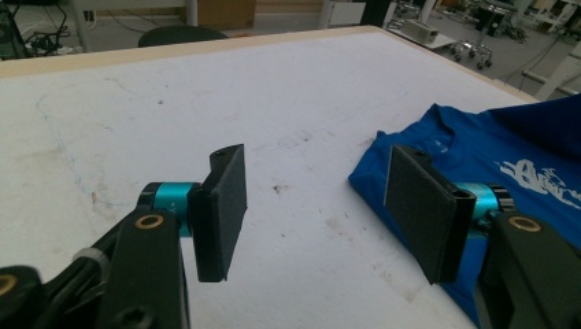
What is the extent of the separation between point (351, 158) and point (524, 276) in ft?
0.77

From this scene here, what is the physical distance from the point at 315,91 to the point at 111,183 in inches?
9.97

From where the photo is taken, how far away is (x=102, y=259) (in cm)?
6.6

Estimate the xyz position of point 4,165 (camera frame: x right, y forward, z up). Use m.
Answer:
(-0.201, 0.208, 0.000)

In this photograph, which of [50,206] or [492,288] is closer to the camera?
[492,288]

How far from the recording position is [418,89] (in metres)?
0.44

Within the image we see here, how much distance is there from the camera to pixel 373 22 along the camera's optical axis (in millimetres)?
1374

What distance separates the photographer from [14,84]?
0.28 m

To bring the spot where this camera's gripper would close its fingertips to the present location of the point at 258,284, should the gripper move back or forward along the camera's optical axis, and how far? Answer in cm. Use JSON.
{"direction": "forward", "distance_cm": 6.6}

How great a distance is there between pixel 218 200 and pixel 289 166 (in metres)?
0.19

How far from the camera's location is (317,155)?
281 millimetres

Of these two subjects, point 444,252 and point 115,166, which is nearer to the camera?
point 444,252

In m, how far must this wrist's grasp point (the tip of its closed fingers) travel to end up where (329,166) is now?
0.16

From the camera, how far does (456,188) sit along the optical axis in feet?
0.25

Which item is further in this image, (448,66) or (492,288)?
(448,66)

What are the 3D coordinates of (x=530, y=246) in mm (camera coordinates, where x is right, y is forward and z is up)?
(51, 62, -17)

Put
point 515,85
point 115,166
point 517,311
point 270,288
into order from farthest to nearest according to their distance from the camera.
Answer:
1. point 515,85
2. point 115,166
3. point 270,288
4. point 517,311

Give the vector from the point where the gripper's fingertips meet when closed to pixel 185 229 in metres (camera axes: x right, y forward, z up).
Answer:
(-0.039, -0.030, -0.016)

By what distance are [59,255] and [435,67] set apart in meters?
0.58

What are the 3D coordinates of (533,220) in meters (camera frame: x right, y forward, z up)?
(0.058, 0.070, -0.013)

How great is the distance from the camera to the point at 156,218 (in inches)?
2.79

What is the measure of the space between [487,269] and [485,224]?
0.040ft

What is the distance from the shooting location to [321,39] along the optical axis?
1.740 ft

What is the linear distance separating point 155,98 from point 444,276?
30.2 cm

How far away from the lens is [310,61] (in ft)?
1.46

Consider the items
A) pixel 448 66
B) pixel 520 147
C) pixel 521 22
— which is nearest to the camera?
pixel 520 147

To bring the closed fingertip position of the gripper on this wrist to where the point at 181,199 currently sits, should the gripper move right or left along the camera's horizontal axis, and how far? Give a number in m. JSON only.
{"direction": "left", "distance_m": 0.040}
